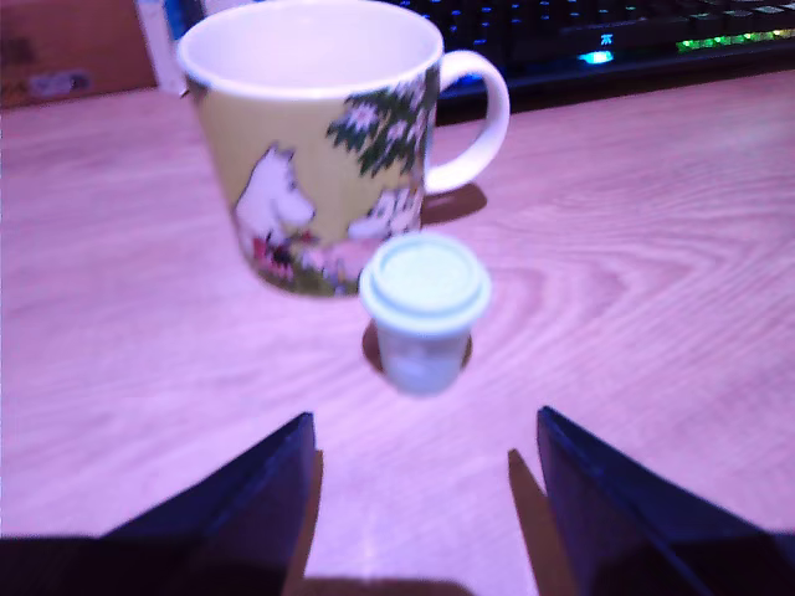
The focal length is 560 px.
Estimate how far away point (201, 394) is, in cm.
17.3
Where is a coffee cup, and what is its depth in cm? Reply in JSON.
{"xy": [324, 138], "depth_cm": 15.6}
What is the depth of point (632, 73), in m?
0.32
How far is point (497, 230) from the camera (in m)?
0.24
